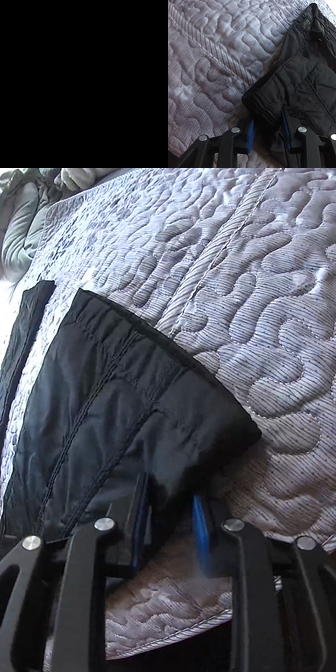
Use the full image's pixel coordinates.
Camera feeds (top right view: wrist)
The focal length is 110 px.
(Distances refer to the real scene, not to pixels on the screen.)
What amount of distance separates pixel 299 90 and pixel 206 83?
0.386ft

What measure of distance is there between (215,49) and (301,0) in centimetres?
29.6

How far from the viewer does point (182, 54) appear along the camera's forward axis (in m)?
0.11

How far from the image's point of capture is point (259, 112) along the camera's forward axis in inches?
3.91

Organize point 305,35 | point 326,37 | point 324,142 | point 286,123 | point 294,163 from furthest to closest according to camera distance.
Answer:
1. point 326,37
2. point 305,35
3. point 294,163
4. point 286,123
5. point 324,142

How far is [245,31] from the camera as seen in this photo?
0.447 feet

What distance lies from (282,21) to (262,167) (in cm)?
23.6

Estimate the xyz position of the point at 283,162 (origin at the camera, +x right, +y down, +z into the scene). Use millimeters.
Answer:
(40, 113, 121)

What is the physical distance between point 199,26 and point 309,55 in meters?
0.19

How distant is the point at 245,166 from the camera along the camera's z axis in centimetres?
11.1

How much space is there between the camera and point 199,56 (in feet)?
0.39

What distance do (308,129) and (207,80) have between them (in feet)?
0.37

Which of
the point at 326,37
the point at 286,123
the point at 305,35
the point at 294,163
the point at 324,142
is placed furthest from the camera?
the point at 326,37

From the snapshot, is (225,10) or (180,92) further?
(225,10)

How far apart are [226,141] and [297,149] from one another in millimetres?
49

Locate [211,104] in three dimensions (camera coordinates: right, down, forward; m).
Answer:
(-0.046, 0.023, 0.116)

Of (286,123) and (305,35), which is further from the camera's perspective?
(305,35)

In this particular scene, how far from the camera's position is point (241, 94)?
12.9 cm

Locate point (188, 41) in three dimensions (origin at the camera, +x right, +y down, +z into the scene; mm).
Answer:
(-83, -53, 115)

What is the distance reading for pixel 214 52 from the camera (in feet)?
0.41

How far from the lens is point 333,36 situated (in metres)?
0.24

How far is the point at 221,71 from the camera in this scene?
0.12 meters

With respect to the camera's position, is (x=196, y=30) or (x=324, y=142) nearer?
(x=324, y=142)
